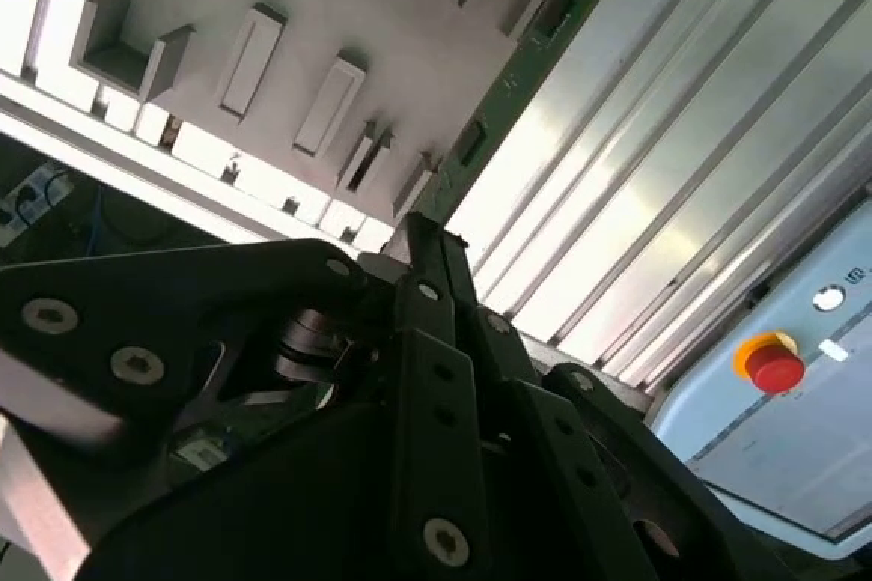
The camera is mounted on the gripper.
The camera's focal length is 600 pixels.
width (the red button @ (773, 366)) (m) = 0.029
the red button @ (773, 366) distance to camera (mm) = 350
